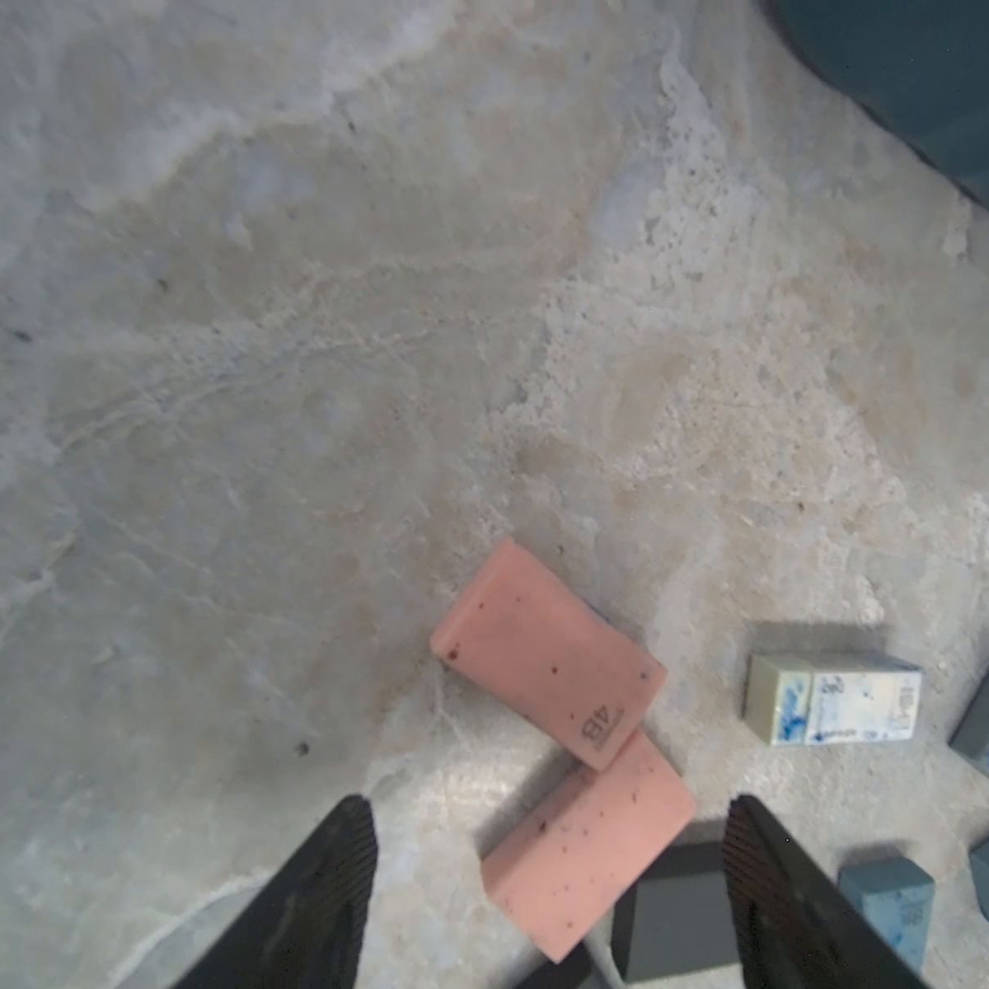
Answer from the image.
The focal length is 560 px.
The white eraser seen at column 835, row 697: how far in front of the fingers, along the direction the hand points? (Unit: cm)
~3.3 cm
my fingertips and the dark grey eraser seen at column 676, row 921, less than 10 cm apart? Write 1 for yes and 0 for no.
1
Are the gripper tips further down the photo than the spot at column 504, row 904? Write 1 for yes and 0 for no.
0
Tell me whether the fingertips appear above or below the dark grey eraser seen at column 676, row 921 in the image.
above
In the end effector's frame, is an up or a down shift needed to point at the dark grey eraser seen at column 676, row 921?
down
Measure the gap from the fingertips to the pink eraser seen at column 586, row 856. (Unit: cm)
~3.0 cm
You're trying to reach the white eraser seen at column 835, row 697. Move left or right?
right
